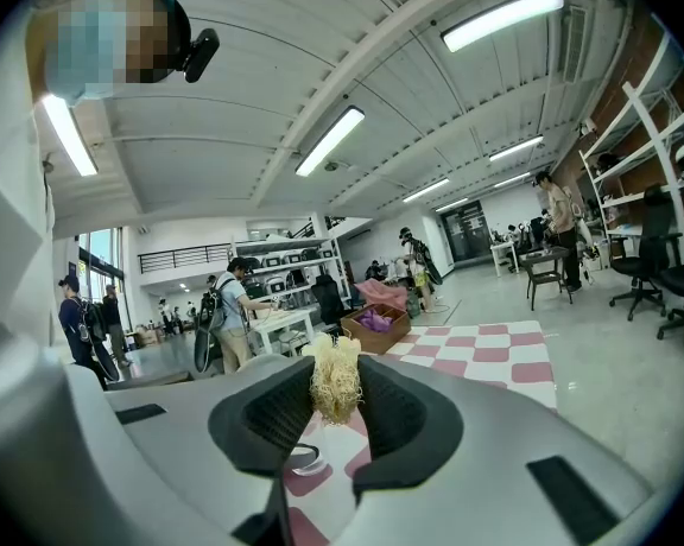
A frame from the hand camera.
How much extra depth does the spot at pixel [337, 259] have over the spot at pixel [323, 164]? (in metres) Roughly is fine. Approximately 1.0m.
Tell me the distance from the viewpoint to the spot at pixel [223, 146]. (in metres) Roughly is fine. Approximately 1.7m.
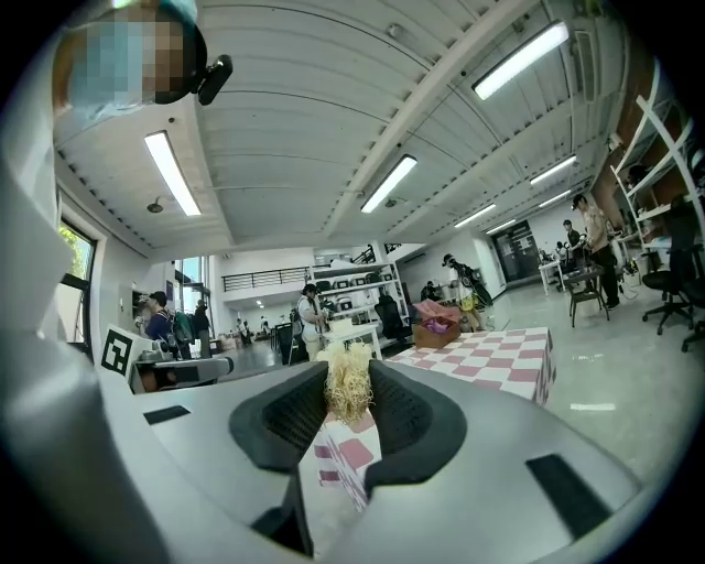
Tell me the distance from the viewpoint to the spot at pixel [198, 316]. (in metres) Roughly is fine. Approximately 3.4m.
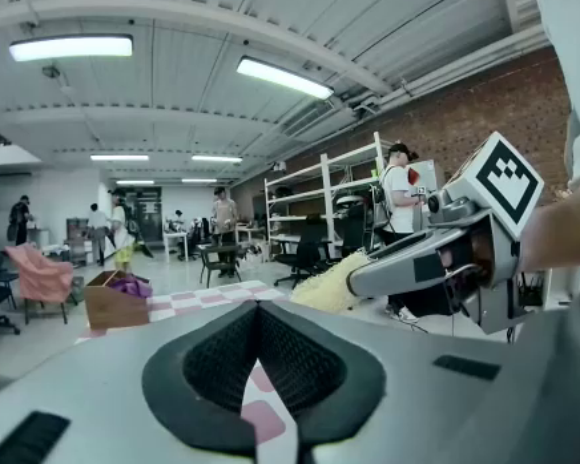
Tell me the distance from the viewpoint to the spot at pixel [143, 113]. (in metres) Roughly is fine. Approximately 2.2m.
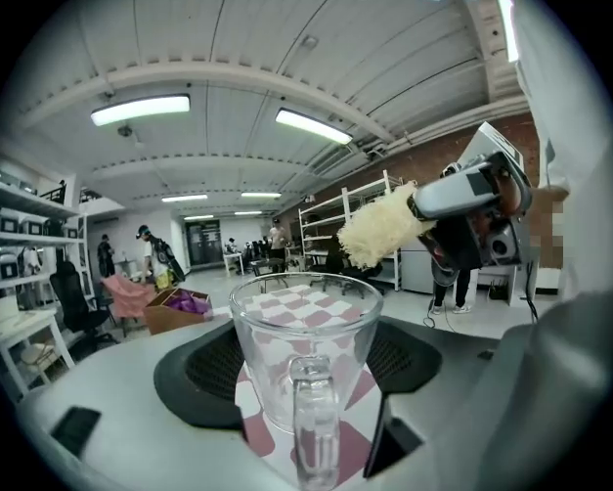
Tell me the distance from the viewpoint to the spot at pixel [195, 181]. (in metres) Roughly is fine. Approximately 3.2m.
